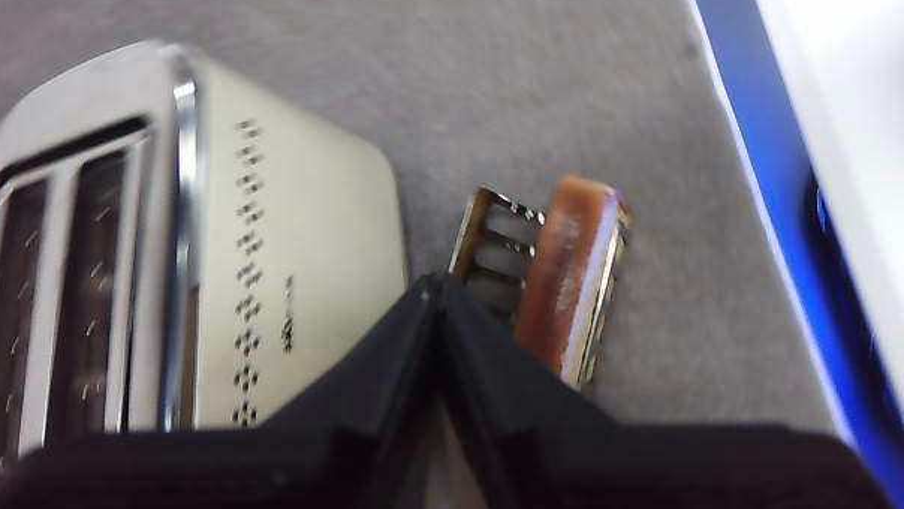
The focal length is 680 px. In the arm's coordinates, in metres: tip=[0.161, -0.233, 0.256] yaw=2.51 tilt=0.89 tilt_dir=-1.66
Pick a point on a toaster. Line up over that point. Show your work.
Toaster: at (268, 249)
Spot straight below the gripper: (728, 385)
Offset right in the picture ≈ -0.153 m
Offset up in the picture ≈ 0.055 m
Picture right, in the arm's axes = (cos(yaw), sin(yaw)) = (cos(2.51), sin(2.51)) = (-0.807, 0.590)
Picture up, in the arm's axes = (-sin(yaw), cos(yaw)) = (-0.590, -0.807)
Move = offset right × picture right + offset up × picture up = -0.153 × (-0.807, 0.590) + 0.055 × (-0.590, -0.807) = (0.091, -0.135) m
Goal = tip + move = (0.161, -0.233) + (0.091, -0.135) = (0.252, -0.368) m
Length of the move = √(0.091² + (-0.135)²) = 0.163 m
Lined up before moving (within 0.02 m)? 0.163 ≥ 0.02, so no
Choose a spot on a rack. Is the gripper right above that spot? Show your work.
Rack: at (493, 249)
Spot straight below the gripper: (728, 385)
Offset right in the picture ≈ -0.102 m
Offset up in the picture ≈ 0.072 m
Picture right, in the arm's axes = (cos(yaw), sin(yaw)) = (cos(2.51), sin(2.51)) = (-0.807, 0.590)
Picture up, in the arm's axes = (-sin(yaw), cos(yaw)) = (-0.590, -0.807)
Move = offset right × picture right + offset up × picture up = -0.102 × (-0.807, 0.590) + 0.072 × (-0.590, -0.807) = (0.040, -0.118) m
Goal = tip + move = (0.161, -0.233) + (0.040, -0.118) = (0.201, -0.351) m
Length of the move = √(0.040² + (-0.118)²) = 0.125 m
Lined up (within 0.02 m)? 0.125 ≥ 0.02, so no
